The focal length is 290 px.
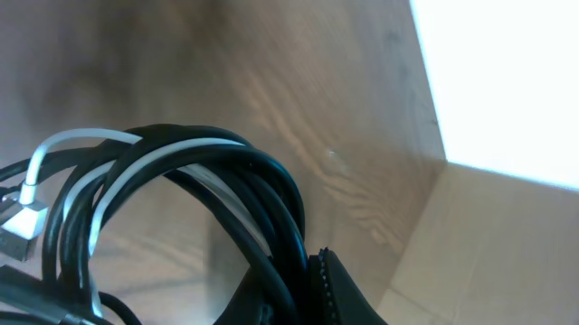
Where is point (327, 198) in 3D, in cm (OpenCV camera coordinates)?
(5.6, 5.5, 46.5)

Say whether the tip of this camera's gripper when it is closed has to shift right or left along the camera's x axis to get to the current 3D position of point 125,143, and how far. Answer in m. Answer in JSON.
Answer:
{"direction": "left", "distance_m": 0.052}

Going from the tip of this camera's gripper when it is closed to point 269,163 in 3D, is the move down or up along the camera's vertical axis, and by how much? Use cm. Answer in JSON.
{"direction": "up", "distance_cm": 3.3}

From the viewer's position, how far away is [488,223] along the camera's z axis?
0.732 metres

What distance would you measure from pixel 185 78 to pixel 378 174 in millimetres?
422

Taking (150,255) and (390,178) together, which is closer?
(150,255)

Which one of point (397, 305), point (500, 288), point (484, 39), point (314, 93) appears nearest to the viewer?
point (314, 93)

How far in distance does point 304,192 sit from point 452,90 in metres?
0.434

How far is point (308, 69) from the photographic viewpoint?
35.8 centimetres

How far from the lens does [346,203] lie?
1.678 feet

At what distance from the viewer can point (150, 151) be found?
0.086 m

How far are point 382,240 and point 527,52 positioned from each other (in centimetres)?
44.5

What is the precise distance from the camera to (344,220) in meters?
0.523

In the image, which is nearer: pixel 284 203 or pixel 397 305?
pixel 284 203

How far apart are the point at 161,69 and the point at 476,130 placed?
0.713m

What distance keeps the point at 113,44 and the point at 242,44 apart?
0.376 feet

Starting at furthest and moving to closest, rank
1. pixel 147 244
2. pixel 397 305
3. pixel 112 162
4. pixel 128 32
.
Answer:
pixel 397 305 → pixel 147 244 → pixel 128 32 → pixel 112 162

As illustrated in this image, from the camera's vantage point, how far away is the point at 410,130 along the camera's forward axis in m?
0.625

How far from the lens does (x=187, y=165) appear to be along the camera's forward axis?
0.290ft

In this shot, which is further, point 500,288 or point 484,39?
point 500,288

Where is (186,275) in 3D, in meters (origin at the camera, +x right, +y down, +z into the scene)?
(-0.113, 0.121, 0.312)

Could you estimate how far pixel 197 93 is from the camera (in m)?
0.267

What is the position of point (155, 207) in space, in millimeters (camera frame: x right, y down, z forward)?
(-125, 40, 267)

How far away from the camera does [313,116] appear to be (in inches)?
15.33

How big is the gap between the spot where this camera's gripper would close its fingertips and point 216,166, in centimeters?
4.0

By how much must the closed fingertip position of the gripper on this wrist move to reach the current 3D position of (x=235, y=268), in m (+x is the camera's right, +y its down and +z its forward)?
(-0.069, 0.097, 0.267)

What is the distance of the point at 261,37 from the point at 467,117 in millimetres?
576
